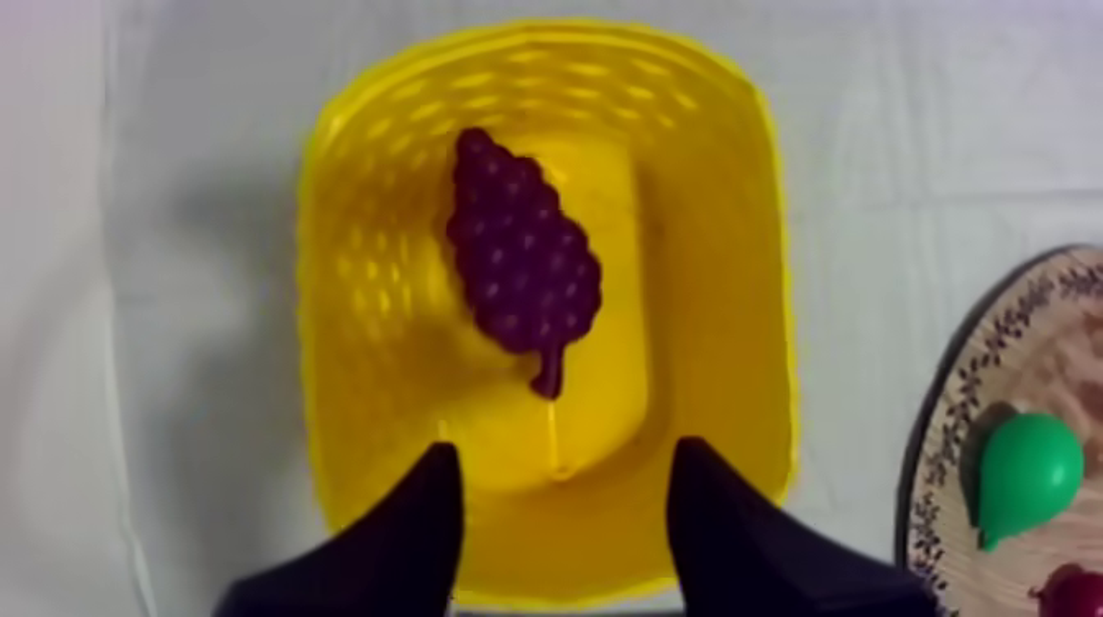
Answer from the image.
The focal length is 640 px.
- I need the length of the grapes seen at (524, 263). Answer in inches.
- It measures roughly 4.8 inches.
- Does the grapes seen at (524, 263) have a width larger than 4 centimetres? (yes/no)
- Yes
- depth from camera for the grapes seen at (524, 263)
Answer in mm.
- It's 292 millimetres away.
